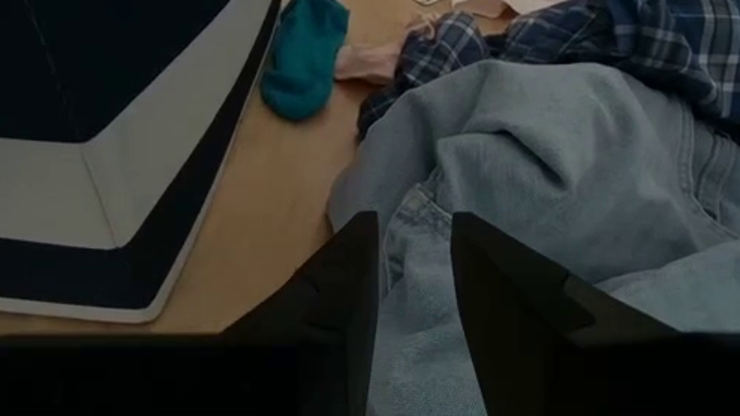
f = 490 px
1. Which way is the pale pink garment at (366, 63), left or right of the gripper jaws?
left
2. what's the forward distance to the pale pink garment at (366, 63) from the fingertips along the tool axis
Use m.
approximately 0.330 m
